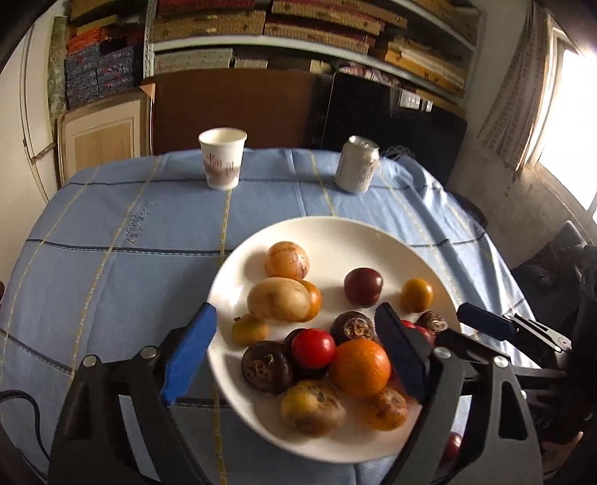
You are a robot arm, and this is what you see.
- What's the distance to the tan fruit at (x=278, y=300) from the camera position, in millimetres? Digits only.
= 168
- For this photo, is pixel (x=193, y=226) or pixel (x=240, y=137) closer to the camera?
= pixel (x=193, y=226)
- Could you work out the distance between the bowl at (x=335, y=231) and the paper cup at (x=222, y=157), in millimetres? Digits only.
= 191
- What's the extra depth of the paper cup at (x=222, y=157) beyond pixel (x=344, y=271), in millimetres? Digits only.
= 43
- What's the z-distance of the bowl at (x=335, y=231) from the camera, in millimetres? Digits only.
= 274
